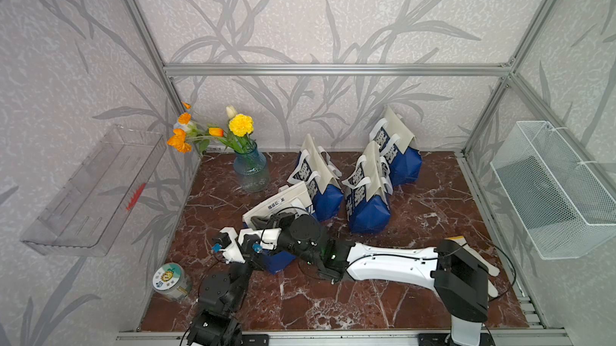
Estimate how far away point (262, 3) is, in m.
0.823
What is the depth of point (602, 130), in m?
0.681
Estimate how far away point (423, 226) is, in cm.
100.0
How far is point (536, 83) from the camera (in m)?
0.884
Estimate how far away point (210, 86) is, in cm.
102.8
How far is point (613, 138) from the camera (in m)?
0.655
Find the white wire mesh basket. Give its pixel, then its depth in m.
(538, 195), 1.071 m
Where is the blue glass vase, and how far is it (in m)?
(251, 171), 1.010 m
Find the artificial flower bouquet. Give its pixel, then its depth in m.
(185, 131), 0.923 m
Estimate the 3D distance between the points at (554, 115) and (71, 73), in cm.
125.8
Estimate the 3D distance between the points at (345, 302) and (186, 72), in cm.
91.6
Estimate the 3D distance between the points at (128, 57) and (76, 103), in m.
0.250
